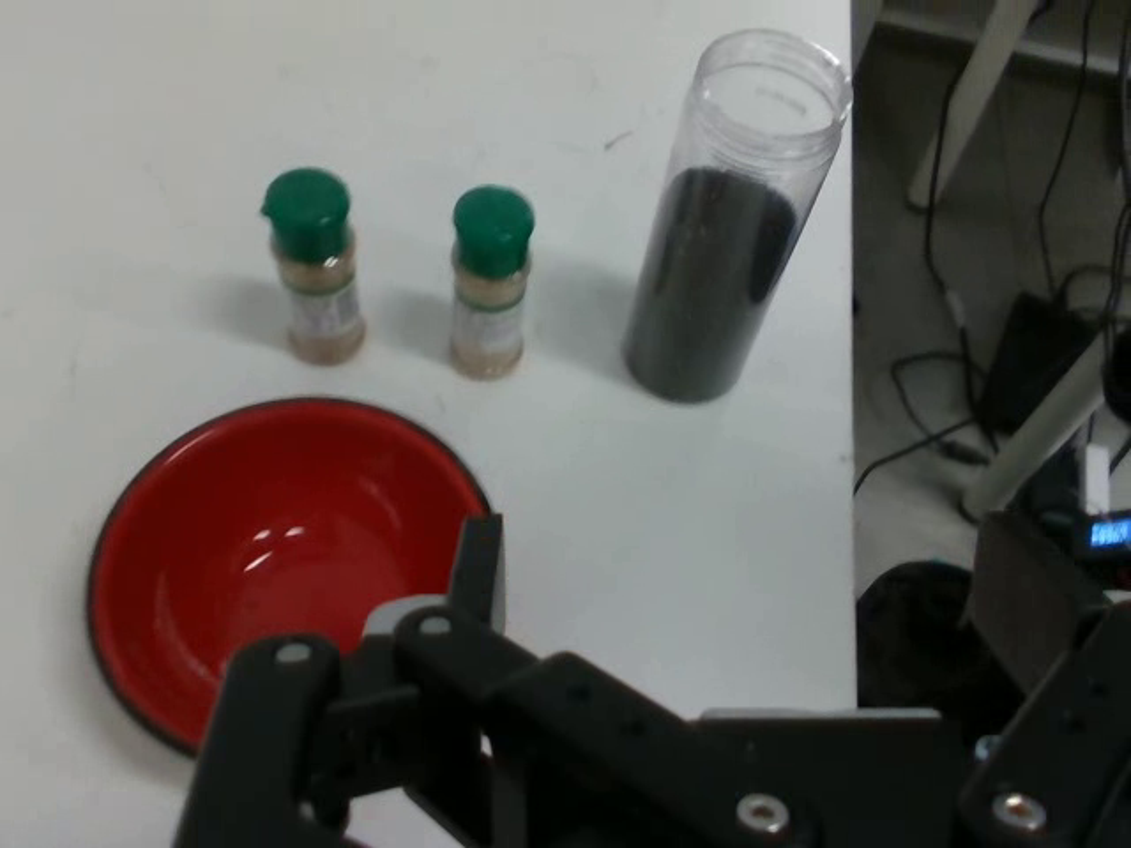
To separate the green cap at [492, 216] from the jar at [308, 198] by inserting the gripper between them, on which side of the jar does it enter in the image, left or right? -> right
Would it be wrong to deny that the jar is to the left of the green cap at [492, 216], from the camera's perspective? -> yes
